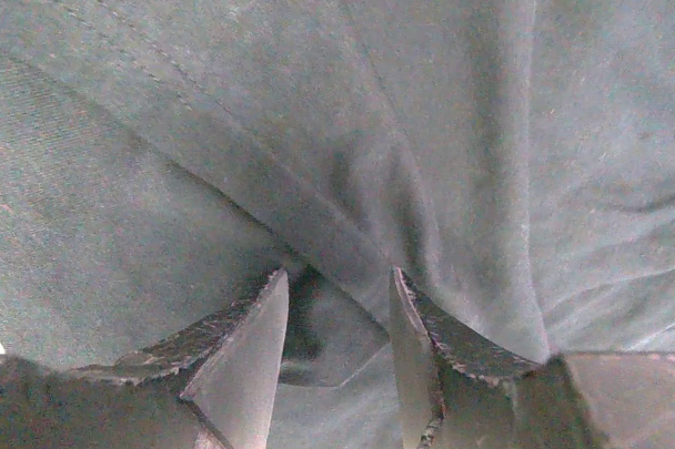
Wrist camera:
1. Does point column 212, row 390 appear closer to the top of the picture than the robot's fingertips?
No.
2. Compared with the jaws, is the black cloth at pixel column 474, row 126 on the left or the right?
Confirmed: right.
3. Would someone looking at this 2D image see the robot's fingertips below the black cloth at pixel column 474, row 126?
Yes.
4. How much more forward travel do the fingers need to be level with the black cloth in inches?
Roughly 1.8 inches ahead of the tips.
